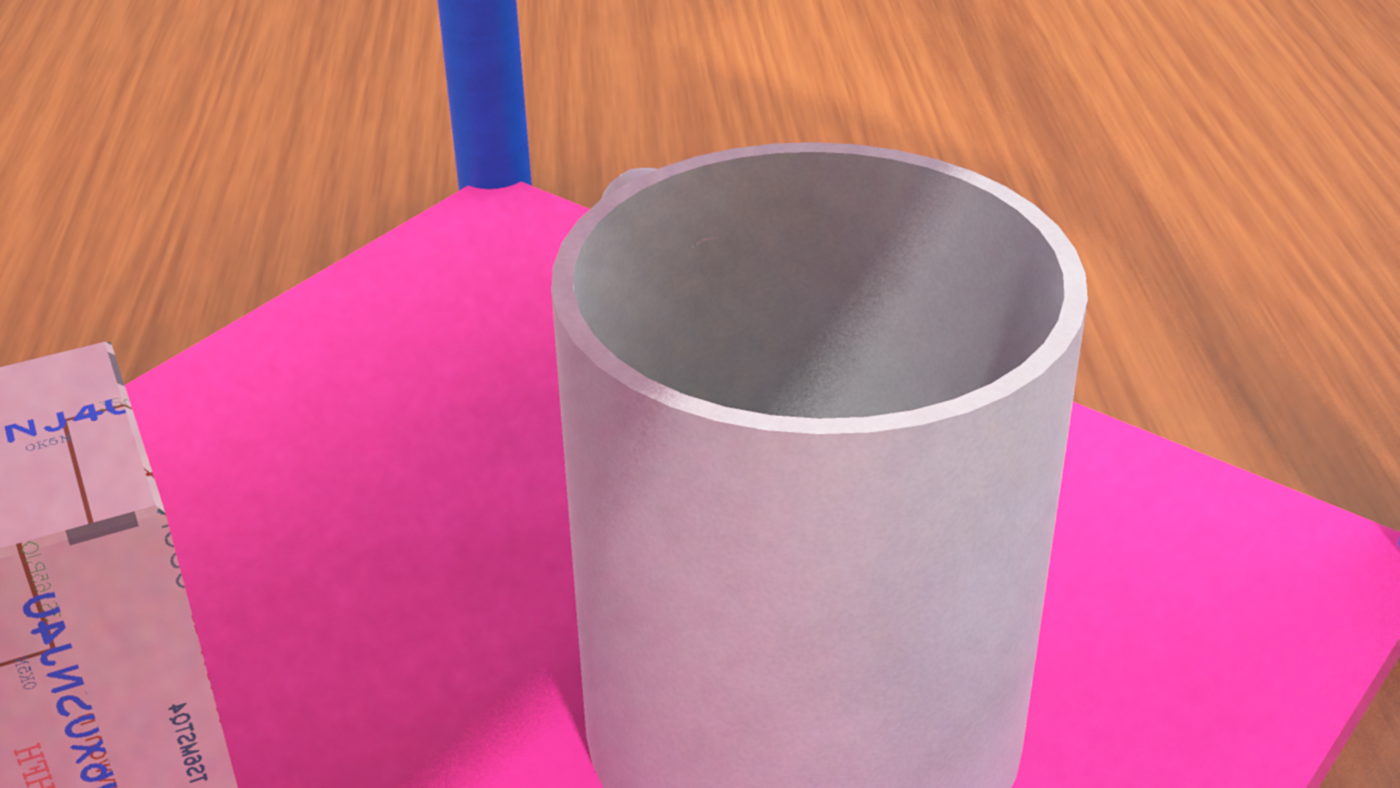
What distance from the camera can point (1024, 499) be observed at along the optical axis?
22.9 cm

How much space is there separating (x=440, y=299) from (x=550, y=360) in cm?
3.6

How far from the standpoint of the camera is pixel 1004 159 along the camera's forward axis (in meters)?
0.461

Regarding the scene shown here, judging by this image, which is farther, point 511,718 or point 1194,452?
point 1194,452

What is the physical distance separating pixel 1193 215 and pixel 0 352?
0.292 meters

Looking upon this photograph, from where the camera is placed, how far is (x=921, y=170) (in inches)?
10.23

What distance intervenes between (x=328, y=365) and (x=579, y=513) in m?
0.144

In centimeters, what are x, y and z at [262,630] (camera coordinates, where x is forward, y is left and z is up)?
(30.8, 7.8, -4.2)

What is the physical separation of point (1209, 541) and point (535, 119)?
23.9cm

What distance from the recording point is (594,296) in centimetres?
25.2

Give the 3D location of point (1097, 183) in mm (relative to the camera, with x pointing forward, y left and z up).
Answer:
(450, -104, 55)

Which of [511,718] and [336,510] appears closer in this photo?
[511,718]

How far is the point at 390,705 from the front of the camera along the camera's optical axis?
11.52 inches

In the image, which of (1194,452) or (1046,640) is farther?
(1194,452)

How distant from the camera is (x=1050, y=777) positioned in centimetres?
27.8

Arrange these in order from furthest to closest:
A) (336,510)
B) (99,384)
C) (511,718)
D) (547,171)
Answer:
(547,171)
(336,510)
(511,718)
(99,384)

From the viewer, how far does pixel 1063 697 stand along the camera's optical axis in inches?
11.49

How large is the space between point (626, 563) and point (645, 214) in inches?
2.16

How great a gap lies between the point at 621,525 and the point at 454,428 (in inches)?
5.07

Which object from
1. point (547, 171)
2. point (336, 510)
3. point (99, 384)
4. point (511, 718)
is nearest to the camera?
point (99, 384)

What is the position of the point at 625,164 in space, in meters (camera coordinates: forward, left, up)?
(0.462, 0.020, 0.062)

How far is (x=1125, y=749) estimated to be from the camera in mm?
282

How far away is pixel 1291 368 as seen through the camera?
38.3 centimetres
